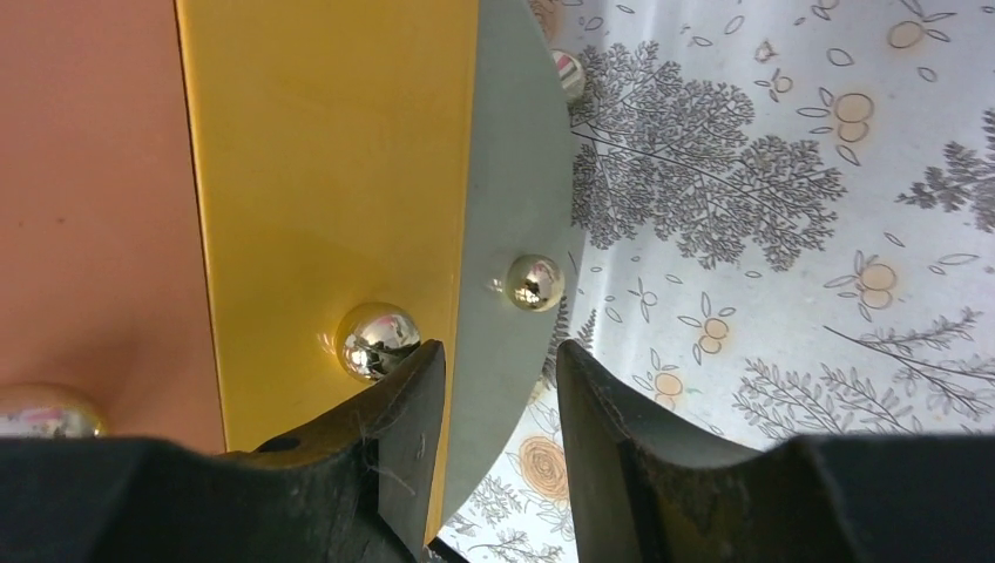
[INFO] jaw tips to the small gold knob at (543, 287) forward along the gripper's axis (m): 0.04
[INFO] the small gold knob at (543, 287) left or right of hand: right
